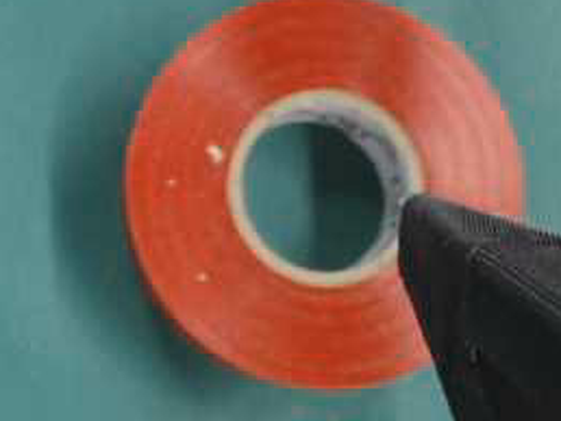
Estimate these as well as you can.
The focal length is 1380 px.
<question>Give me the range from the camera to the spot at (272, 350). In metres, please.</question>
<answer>0.254 metres or so.</answer>
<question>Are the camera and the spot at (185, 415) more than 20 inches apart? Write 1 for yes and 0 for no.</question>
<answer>0</answer>
